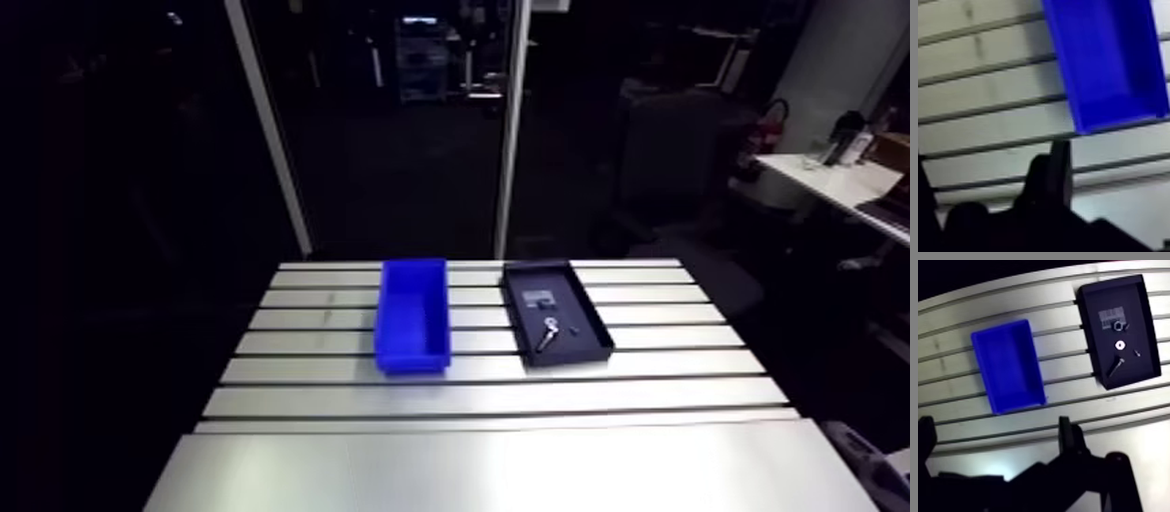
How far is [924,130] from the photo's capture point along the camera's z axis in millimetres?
573

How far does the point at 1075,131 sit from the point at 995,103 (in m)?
0.104

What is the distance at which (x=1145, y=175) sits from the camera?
1.836 ft

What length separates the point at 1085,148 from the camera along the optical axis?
55.3cm

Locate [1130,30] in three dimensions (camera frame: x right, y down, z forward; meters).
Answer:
(0.096, -0.107, 0.489)

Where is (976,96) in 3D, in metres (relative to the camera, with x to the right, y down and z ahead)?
(-0.083, -0.035, 0.546)

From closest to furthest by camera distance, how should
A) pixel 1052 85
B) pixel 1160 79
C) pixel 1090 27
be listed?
pixel 1160 79, pixel 1090 27, pixel 1052 85

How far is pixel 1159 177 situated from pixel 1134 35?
0.610 feet

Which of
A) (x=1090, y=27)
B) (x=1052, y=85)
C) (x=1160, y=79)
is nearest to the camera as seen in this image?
(x=1160, y=79)

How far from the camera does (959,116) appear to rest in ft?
1.849

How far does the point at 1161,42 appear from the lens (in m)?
0.495

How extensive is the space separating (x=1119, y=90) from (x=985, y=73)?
0.161 meters

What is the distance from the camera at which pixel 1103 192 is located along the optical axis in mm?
563

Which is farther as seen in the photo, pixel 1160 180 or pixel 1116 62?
pixel 1160 180

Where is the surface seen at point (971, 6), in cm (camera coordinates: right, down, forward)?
(-8.6, -13.8, 50.5)

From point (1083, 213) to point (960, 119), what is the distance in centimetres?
20.0

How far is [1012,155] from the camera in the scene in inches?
22.40

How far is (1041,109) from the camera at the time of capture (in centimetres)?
54.2

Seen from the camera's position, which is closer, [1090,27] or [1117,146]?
[1090,27]

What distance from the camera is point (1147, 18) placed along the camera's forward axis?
1.374 ft

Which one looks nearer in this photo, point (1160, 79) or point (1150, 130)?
point (1160, 79)

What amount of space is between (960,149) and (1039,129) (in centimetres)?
11.1

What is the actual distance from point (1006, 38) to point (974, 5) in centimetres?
5.6
